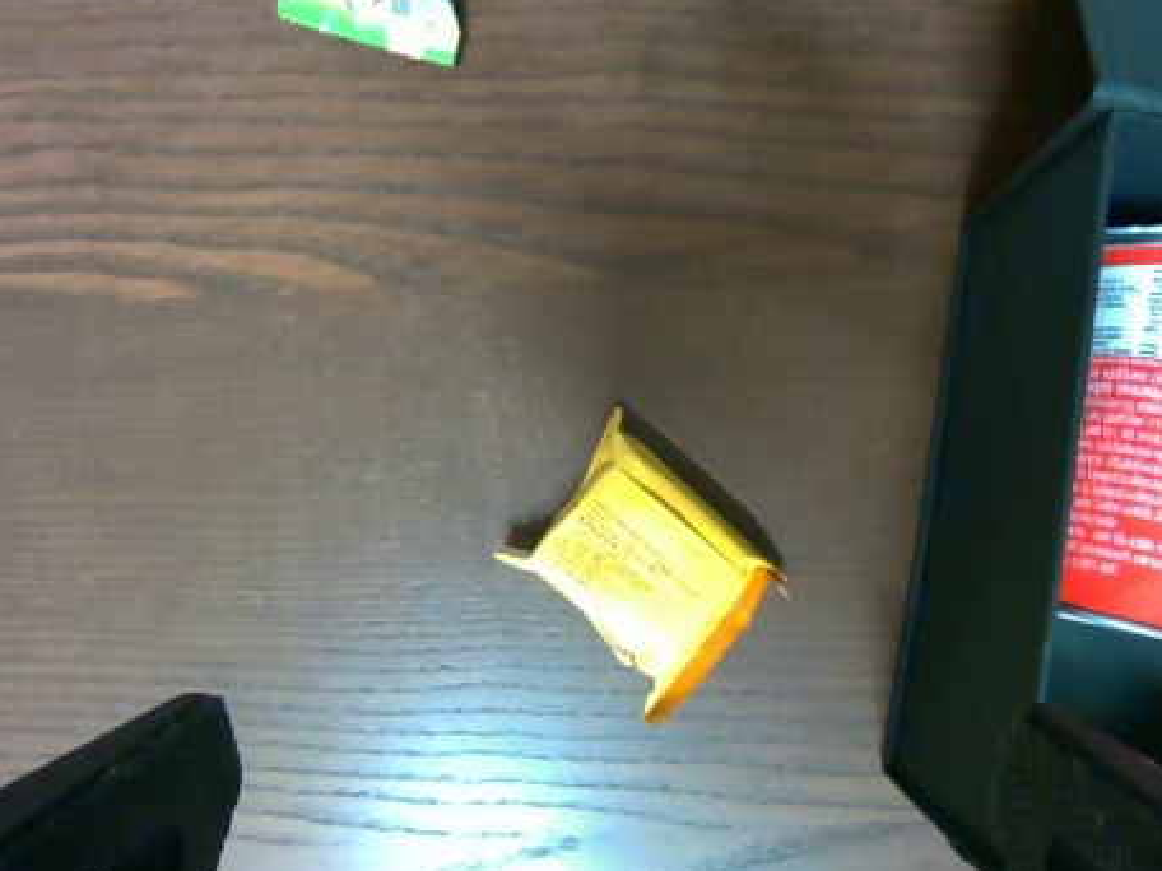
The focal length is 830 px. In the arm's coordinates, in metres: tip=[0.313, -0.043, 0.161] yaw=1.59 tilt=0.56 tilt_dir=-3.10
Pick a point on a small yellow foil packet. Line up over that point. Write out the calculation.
Small yellow foil packet: pixel (640, 553)
Spot straight below the gripper: (610, 619)
Offset right in the image ≈ 0.008 m
Offset up in the image ≈ 0.019 m
Image right, in the arm's axes = (cos(yaw), sin(yaw)) = (cos(1.59), sin(1.59)) = (-0.019, 1.000)
Image up, in the arm's axes = (-sin(yaw), cos(yaw)) = (-1.000, -0.019)
Move = offset right · image right + offset up · image up = 0.008 · (-0.019, 1.000) + 0.019 · (-1.000, -0.019) = (-0.019, 0.008) m
Target = tip + move = (0.313, -0.043) + (-0.019, 0.008) = (0.294, -0.035) m
Distance to move = √((-0.019)² + 0.008²) = 0.021 m
Lined up to begin with (within 0.02 m)? 0.021 ≥ 0.02, so no
